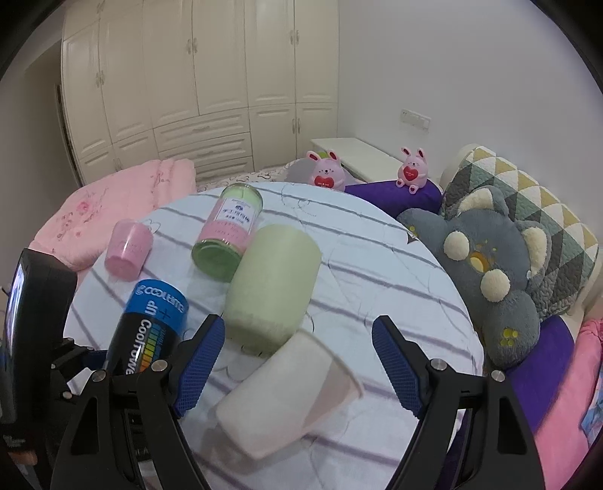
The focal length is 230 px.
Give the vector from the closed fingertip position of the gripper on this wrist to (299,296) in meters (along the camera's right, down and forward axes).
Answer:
(0.000, -0.005, 0.067)

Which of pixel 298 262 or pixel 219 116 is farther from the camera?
pixel 219 116

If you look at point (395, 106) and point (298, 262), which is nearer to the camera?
point (298, 262)

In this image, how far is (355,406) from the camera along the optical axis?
0.534 ft

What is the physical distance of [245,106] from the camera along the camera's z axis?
1.53 m

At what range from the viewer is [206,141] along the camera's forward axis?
1.62 meters

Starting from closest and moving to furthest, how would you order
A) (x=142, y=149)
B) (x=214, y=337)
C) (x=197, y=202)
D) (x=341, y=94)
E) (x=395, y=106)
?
(x=214, y=337) → (x=197, y=202) → (x=395, y=106) → (x=142, y=149) → (x=341, y=94)

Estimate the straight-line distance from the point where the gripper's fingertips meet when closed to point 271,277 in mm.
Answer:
70

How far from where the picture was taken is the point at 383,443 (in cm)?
13.4

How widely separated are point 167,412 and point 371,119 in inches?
70.95

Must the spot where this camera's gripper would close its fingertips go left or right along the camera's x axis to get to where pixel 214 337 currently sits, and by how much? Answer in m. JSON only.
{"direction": "left", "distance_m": 0.041}

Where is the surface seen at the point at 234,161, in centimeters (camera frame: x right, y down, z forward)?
(-53.4, -83.0, 181.8)

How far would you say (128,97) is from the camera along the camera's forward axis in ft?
3.61

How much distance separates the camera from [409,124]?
108.9 centimetres

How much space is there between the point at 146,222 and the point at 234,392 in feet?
1.22

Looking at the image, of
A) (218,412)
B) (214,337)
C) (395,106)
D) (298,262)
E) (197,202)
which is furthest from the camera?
(395,106)

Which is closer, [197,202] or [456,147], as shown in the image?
[197,202]

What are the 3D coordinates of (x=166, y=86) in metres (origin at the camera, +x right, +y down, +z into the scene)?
(-0.993, -1.305, 1.192)

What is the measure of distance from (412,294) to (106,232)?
3.099 feet

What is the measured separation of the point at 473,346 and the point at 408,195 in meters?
0.66

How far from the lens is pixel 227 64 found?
1246mm

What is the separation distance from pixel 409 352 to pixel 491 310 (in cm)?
64.1

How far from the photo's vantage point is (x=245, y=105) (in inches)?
60.42

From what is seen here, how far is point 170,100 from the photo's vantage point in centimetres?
128.1

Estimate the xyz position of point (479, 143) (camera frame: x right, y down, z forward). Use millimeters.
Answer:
(815, -516, 702)

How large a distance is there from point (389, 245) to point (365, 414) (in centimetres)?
22.9

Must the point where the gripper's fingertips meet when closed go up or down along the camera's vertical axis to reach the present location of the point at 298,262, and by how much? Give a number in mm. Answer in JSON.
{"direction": "up", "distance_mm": 33}
